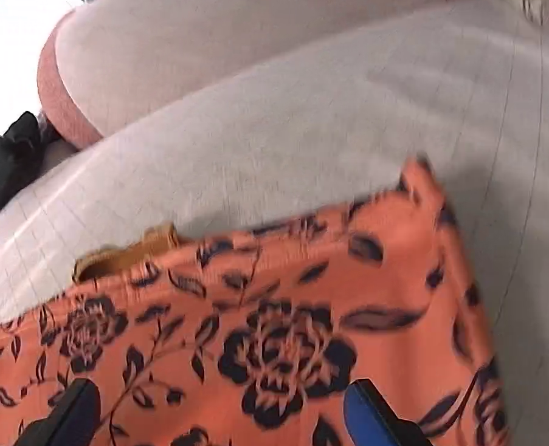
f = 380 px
depth of point x=100, y=185
Options: 49.8 cm | 29.8 cm | 17.9 cm
Answer: 49.8 cm
Tell me the distance from the viewpoint to point x=10, y=391.
Options: 92.5 cm | 27.1 cm | 50.1 cm
Answer: 27.1 cm
how far away is point x=308, y=151 from the camera in this shot
Options: 37.3 cm | 24.2 cm
Answer: 37.3 cm
Say how far point x=354, y=111 is from point x=140, y=289.
Options: 3.0 cm | 6.3 cm | 13.4 cm | 28.6 cm
Answer: 28.6 cm
Estimate the distance from the camera to point x=140, y=289.
Options: 14.1 cm | 30.7 cm
Answer: 30.7 cm
At what distance from the camera does point x=397, y=161 appear?
Options: 31.8 cm | 4.9 cm | 9.1 cm | 17.0 cm
Answer: 31.8 cm
Say the depth of point x=354, y=111.
Options: 39.1 cm | 76.9 cm
Answer: 39.1 cm
